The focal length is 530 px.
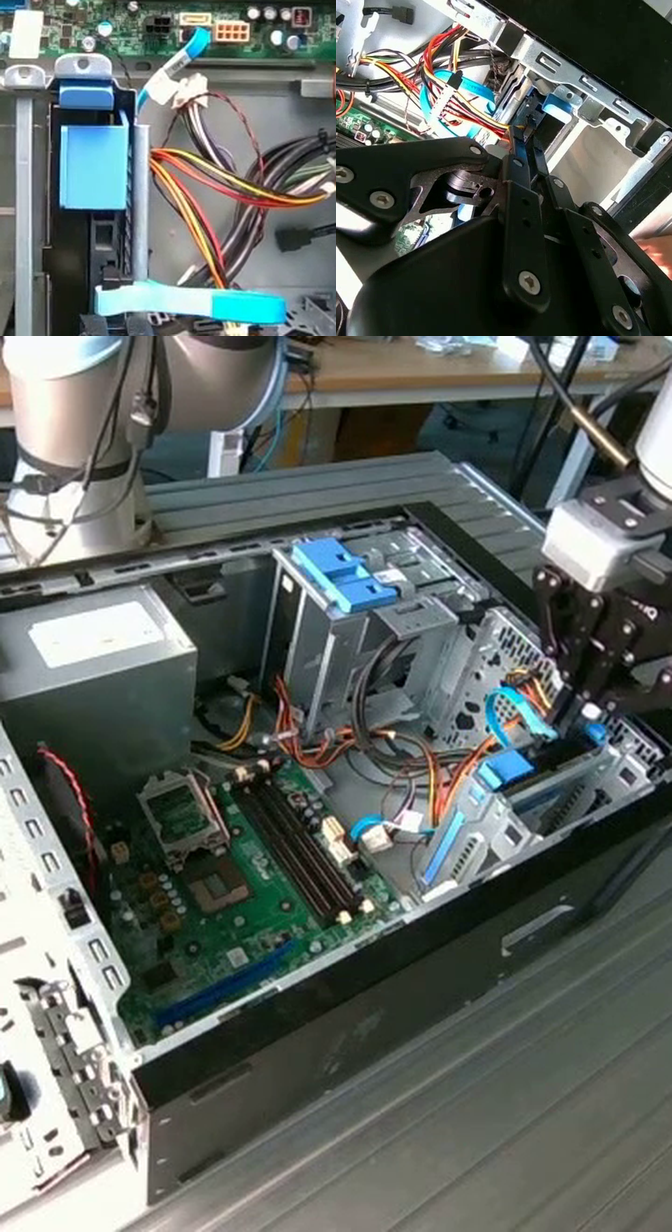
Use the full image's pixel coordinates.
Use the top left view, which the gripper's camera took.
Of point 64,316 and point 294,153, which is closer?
point 64,316

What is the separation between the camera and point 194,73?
1.035ft

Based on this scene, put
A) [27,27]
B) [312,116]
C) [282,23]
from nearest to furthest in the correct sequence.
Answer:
[27,27]
[282,23]
[312,116]

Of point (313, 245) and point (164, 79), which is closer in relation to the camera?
point (164, 79)

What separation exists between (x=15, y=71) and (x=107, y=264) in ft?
0.225

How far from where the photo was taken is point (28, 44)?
0.227 m

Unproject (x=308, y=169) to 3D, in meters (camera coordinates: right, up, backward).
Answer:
(0.075, 0.000, -0.302)

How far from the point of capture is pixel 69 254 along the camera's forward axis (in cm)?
16.8

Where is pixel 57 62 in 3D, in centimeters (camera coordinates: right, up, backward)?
(-3.3, 3.2, -15.4)

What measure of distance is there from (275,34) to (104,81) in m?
0.169

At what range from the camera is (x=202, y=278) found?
0.859 ft

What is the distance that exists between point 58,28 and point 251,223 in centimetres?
14.8

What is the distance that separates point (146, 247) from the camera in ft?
0.583

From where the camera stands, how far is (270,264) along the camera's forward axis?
0.346 meters

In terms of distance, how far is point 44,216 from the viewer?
168 millimetres

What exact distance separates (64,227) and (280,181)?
0.490ft

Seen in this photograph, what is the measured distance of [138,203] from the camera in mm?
175

